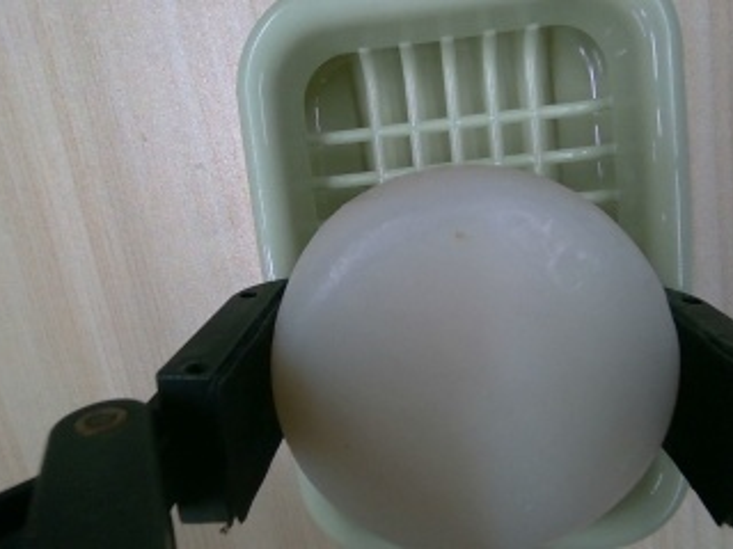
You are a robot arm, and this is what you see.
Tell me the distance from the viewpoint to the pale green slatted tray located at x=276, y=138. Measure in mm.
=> approx. 96 millimetres
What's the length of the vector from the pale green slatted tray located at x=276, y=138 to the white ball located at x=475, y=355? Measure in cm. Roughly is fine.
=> approx. 6 centimetres
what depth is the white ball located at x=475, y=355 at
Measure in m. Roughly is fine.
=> approx. 0.07 metres
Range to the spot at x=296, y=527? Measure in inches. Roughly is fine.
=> approx. 6 inches
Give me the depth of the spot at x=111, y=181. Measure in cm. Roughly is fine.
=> approx. 14 centimetres
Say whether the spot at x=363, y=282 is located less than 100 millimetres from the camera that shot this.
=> yes
